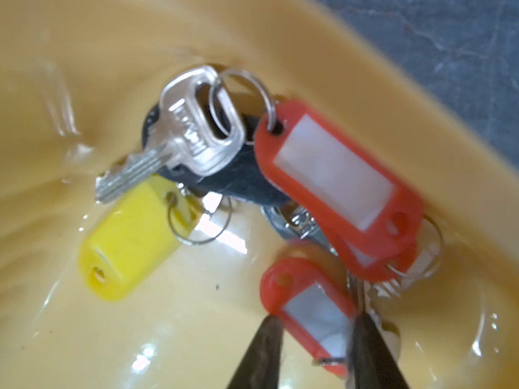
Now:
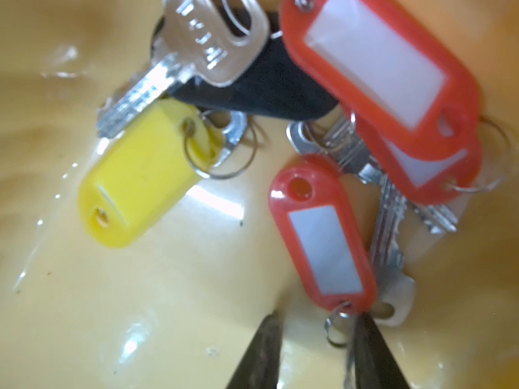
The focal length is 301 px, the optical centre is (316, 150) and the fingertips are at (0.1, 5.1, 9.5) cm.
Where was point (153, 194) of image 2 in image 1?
[141, 258]
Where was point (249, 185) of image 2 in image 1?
[225, 245]
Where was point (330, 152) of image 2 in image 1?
[296, 228]
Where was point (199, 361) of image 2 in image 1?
out of view
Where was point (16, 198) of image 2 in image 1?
[23, 271]
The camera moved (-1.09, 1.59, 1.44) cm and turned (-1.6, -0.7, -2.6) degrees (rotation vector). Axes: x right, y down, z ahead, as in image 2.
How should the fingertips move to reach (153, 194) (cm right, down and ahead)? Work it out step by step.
Same point in image 1: (141, 258)
Lens distortion: small, but non-square pixels can throw off triangulation
Depth ≈ 8.3 cm
Right of the camera = (x − centre x) × depth / focal length = (153 − 316) × 8.3 / 301 = -4.5 cm
Down from the camera = (y − centre y) × depth / focal length = (194 − 150) × 8.3 / 301 = 1.2 cm
From the fingertips = (right, down, depth) − fingertips = (-4.5, 1.2, 8.3) − (0.1, 5.1, 9.5) = (-4.6, -3.9, -1.2) cm
Between the fingers? no
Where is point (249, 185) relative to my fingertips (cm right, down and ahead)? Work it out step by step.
Same point in image 1: (225, 245)
Lens distortion: small, but non-square pixels can throw off triangulation
Depth ≈ 8.6 cm
Right of the camera = (x − centre x) × depth / focal length = (249 − 316) × 8.6 / 301 = -1.9 cm
Down from the camera = (y − centre y) × depth / focal length = (185 − 150) × 8.6 / 301 = 1.0 cm
From the fingertips = (right, down, depth) − fingertips = (-1.9, 1.0, 8.6) − (0.1, 5.1, 9.5) = (-2.0, -4.1, -0.9) cm
Between the fingers? no
